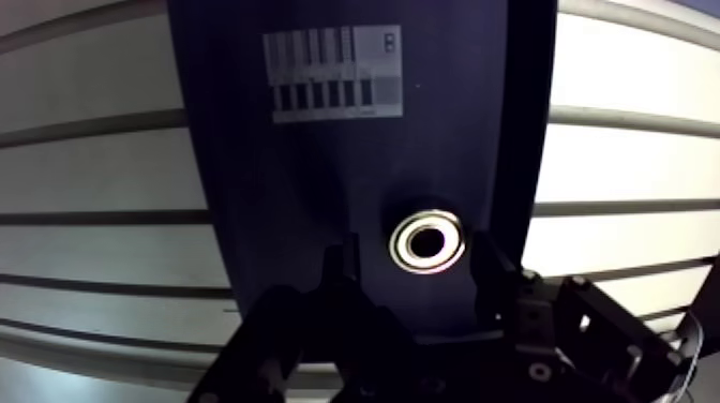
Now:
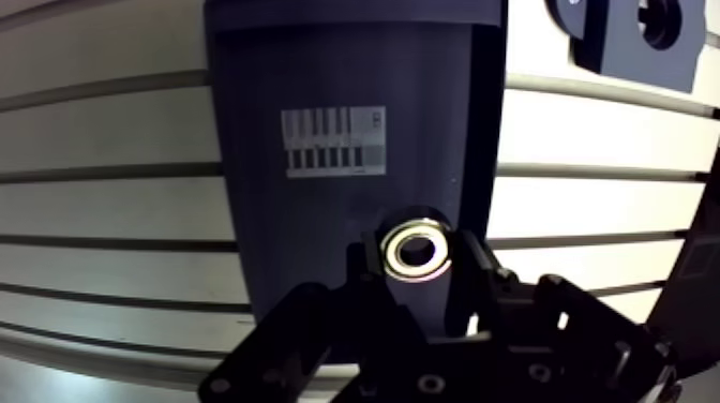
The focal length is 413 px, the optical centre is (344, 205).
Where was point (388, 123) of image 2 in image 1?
[404, 49]
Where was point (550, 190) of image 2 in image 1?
[602, 143]
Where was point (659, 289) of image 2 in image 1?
[709, 267]
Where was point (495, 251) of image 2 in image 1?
[536, 219]
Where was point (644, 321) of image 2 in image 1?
[689, 302]
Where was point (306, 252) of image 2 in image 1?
[302, 222]
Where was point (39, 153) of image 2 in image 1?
out of view
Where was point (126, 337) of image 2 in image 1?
[100, 328]
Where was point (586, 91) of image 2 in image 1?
[640, 23]
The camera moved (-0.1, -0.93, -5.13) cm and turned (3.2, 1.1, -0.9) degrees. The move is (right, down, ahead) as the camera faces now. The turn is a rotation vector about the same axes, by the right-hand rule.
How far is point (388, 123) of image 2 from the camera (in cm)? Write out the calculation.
Same point in image 1: (404, 49)
Lens distortion: too large to triangulate
Depth by eye ≈ 19.6 cm
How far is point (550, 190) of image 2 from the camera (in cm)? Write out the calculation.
Same point in image 1: (602, 143)
Lens distortion: too large to triangulate
Depth by eye ≈ 22.4 cm
